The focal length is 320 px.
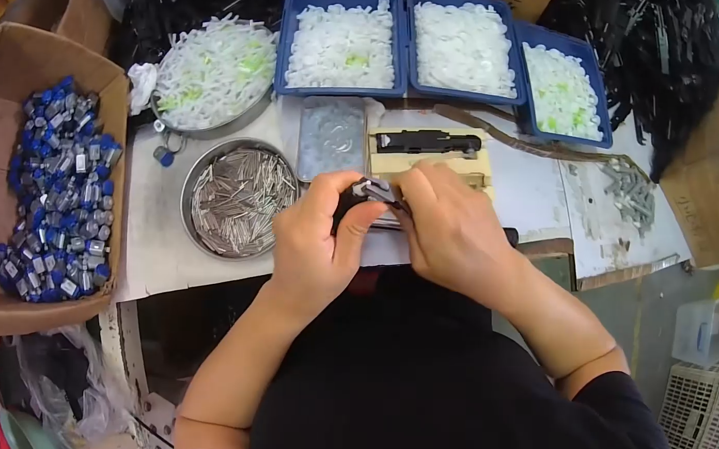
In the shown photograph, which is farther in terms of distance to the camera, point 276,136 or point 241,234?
point 276,136

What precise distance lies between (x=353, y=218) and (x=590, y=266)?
341 mm

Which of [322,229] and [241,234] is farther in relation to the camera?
[241,234]

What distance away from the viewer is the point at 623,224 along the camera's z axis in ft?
1.16

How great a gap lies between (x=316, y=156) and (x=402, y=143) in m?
0.10

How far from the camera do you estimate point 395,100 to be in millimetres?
374

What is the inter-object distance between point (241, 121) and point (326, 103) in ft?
0.35

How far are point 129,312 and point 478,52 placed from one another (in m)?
0.57

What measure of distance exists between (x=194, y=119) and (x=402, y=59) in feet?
0.86

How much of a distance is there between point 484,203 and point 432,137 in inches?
4.86

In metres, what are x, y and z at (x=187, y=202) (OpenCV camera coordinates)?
(-0.202, -0.025, 0.336)

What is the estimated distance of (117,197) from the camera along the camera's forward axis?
0.31 metres

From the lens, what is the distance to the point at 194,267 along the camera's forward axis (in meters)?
0.33

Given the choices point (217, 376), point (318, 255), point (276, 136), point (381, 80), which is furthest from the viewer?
point (276, 136)

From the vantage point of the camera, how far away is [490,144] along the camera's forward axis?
36.6 centimetres

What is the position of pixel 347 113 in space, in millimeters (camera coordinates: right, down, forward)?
(-15, -132, 364)

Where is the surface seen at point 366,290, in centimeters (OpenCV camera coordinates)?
(2.1, 20.4, 96.8)

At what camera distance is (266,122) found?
1.200 feet

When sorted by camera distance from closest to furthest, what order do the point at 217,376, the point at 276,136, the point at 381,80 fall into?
the point at 217,376, the point at 381,80, the point at 276,136

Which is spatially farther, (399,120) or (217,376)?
(399,120)

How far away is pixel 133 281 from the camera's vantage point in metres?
0.32

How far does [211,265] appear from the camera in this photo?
1.088ft

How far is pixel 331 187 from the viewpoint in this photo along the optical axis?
0.20 meters
